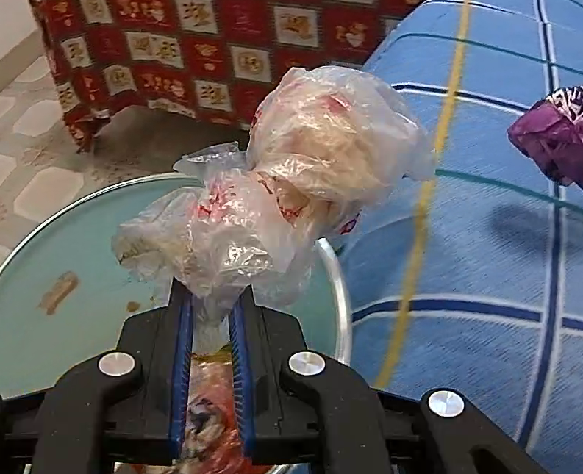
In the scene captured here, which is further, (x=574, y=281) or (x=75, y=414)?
(x=574, y=281)

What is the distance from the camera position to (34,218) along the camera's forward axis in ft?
3.533

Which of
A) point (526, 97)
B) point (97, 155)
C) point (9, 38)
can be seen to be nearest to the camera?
point (526, 97)

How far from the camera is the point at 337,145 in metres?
0.132

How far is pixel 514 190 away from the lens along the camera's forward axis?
23.6 cm

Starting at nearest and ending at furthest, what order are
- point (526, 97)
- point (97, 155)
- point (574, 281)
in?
point (574, 281) < point (526, 97) < point (97, 155)

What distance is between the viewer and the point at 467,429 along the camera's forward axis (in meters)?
0.066

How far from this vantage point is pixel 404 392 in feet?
0.666

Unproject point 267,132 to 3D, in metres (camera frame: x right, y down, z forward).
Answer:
(-0.007, -0.032, 0.135)

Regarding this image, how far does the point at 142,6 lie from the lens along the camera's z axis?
2.547 ft

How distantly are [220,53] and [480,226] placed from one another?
73.4 centimetres

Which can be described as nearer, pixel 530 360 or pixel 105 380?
pixel 105 380

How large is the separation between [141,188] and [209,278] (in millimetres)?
202

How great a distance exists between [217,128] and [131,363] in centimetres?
119.2

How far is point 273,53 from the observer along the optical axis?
2.594 ft

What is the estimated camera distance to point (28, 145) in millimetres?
1272

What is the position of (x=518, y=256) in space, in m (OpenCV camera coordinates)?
(0.116, 0.013, 0.210)

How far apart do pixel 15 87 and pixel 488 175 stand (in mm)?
1840

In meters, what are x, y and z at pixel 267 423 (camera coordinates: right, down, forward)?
(-0.003, 0.031, 0.071)

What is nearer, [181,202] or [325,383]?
[325,383]

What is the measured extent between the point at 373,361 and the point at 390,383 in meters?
0.019

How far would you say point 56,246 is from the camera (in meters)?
0.278

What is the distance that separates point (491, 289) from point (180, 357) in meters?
0.166
